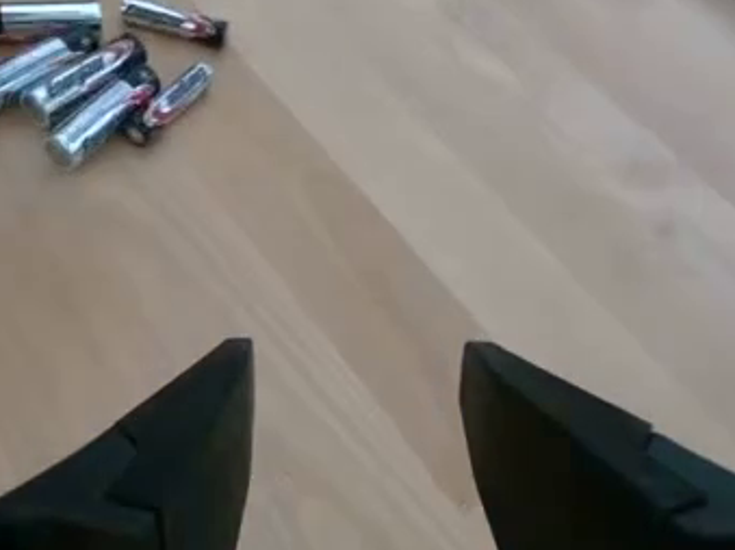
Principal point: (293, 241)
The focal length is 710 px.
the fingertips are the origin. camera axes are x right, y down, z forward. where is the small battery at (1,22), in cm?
-12.0, -9.9, 14.9
